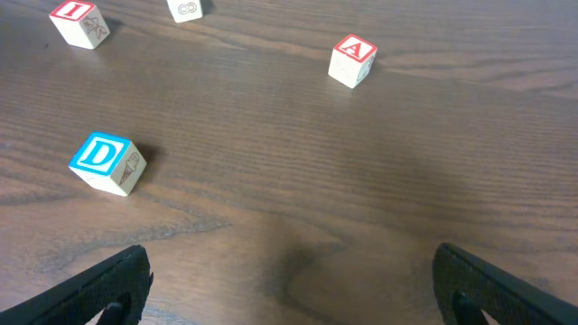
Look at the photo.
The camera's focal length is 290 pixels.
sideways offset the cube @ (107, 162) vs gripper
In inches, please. Looks like 4.6 inches left.
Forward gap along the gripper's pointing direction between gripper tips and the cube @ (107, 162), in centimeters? Something like 9.9 centimeters.
